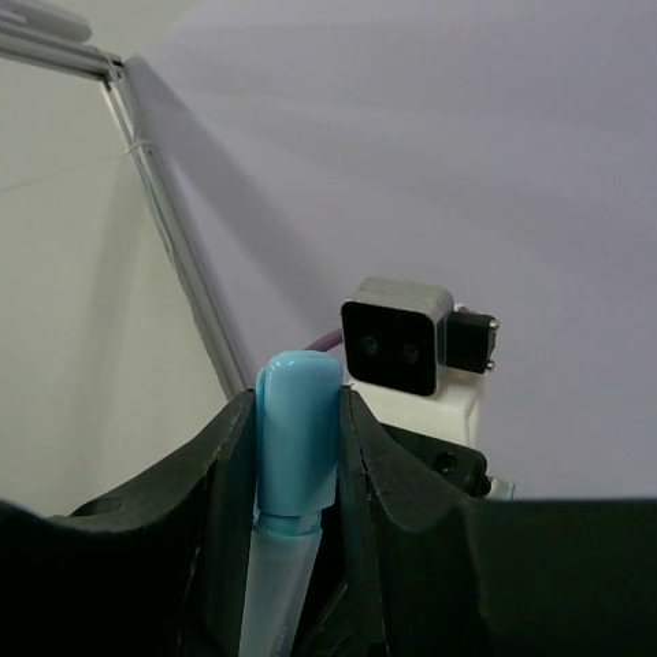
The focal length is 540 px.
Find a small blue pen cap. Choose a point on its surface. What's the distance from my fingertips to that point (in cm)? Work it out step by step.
Where the fingertips would meet: pixel (299, 402), depth ≈ 14.9 cm
Small blue pen cap: pixel (299, 383), depth ≈ 13.3 cm
Ahead = object depth − fingertip depth = 13.3 − 14.9 = -1.6 cm
Right of the fingertips ≈ 0.0 cm
Down from the fingertips ≈ -0.7 cm
Total distance = √(ahead² + right² + down²) = √((-1.6)² + 0.0² + (-0.7)²) = 1.7 cm
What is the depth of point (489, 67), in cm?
51.4
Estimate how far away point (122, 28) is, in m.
0.649
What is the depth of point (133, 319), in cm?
78.8
